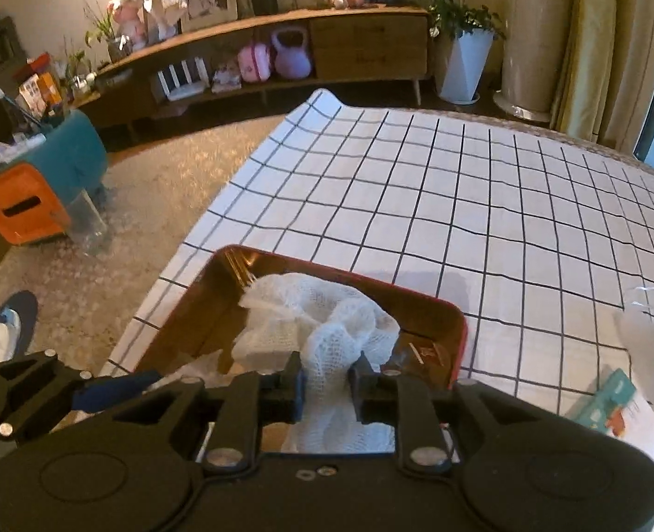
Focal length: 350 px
how far is it pixel (389, 243) to the tablecloth at (475, 202)
I need it in centimeters. Reply in plain English. The estimated distance from the tablecloth at (475, 202) to pixel (389, 243) is 11.4cm.
I want to know how far the tablecloth at (475, 202) is from the camera. I need it in centimeters. Reply in plain English. The camera sees the tablecloth at (475, 202) at a depth of 34.3cm.
Not the pixel distance, the real one: how far is pixel (182, 18) from pixel (76, 315) (centimeters)? Reply in plain English. The distance separating pixel (182, 18) and pixel (76, 315) is roughly 181.4cm.
Along the viewing direction, how far away is pixel (162, 52) (centimeters)? Reply in plain English. As far as I can tell, pixel (162, 52) is 137.5cm from the camera.
Where along the depth axis is pixel (458, 251), counting from the camera (centimeters)? Reply in plain English. Pixel (458, 251) is at a depth of 30.3cm.
